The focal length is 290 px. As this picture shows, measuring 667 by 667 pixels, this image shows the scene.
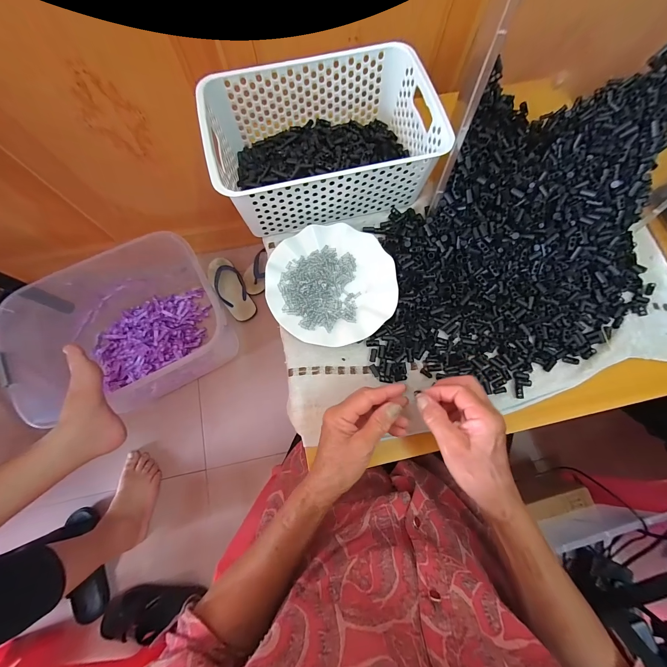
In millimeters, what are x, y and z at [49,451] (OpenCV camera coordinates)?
(-487, 202, 500)

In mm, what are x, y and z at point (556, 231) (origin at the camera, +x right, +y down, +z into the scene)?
(306, -140, 399)

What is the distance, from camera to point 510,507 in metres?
0.275

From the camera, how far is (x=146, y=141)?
0.585 metres

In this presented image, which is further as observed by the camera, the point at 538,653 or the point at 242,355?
the point at 242,355

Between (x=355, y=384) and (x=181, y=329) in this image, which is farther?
(x=181, y=329)

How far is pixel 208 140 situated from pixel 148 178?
41.4cm

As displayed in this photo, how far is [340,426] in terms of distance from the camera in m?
0.311

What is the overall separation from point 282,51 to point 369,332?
0.507 meters

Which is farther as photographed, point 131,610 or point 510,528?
point 131,610

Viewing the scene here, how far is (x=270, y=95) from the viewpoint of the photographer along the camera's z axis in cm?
42.9

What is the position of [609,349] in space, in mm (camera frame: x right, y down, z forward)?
(384, 22, 405)

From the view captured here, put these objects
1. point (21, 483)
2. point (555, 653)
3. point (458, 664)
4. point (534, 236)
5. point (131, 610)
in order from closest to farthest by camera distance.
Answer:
point (458, 664) → point (555, 653) → point (534, 236) → point (21, 483) → point (131, 610)

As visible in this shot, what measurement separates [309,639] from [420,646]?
91 millimetres

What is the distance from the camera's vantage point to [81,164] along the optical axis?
601mm

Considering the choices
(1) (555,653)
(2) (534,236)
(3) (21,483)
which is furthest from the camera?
(3) (21,483)

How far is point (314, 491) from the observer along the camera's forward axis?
0.991 ft

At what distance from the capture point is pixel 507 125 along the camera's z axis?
0.412 metres

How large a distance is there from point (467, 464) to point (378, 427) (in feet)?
0.301

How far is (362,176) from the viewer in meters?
0.376

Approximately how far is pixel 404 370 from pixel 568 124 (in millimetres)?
417

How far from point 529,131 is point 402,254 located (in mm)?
267

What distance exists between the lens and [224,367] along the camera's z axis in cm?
92.3
